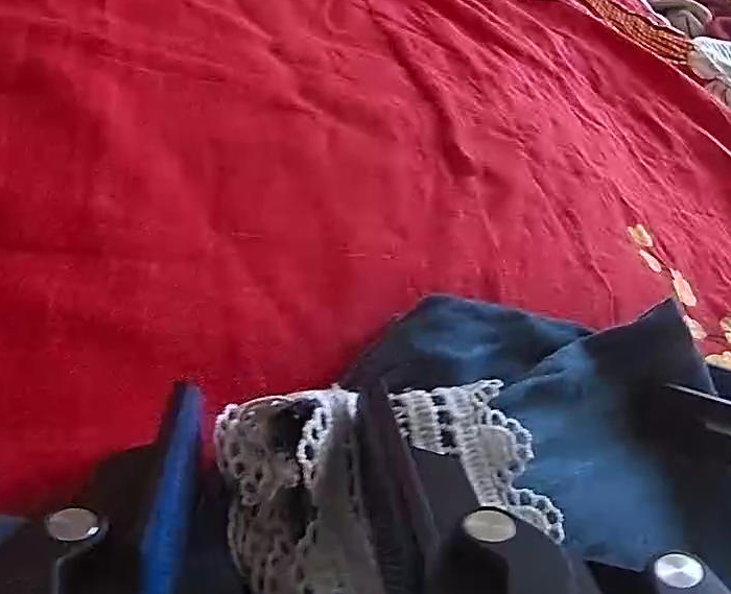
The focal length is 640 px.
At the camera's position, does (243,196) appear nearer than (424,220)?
Yes

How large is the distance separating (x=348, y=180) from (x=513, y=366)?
0.081m

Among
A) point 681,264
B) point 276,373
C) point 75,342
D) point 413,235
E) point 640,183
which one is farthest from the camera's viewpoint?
point 640,183

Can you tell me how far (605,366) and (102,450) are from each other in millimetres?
132

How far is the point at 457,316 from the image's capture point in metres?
0.163

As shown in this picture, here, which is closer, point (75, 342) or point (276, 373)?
point (75, 342)

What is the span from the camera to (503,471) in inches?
4.99

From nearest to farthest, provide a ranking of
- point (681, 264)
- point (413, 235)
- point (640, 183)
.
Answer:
point (413, 235) → point (681, 264) → point (640, 183)

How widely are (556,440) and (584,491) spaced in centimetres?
1.4

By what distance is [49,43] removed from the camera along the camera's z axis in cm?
16.6

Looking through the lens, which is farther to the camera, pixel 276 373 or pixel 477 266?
pixel 477 266

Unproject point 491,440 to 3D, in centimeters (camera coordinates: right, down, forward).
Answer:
(2.5, 2.8, 12.3)

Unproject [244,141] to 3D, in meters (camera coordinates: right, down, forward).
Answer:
(-0.036, -0.047, 0.188)

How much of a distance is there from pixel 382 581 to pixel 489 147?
197 millimetres

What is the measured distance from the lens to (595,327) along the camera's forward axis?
0.220 meters

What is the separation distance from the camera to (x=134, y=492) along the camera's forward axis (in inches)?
3.21

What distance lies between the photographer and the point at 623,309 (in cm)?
23.5

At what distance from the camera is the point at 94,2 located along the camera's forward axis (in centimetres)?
18.6

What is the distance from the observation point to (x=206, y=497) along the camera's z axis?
0.343 feet

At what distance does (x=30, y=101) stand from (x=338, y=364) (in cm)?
11.0

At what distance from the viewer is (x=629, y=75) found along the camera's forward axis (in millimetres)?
412

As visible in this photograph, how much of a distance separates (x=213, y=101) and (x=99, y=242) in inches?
2.74

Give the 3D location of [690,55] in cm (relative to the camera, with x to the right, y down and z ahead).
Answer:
(31.2, -21.4, 51.5)
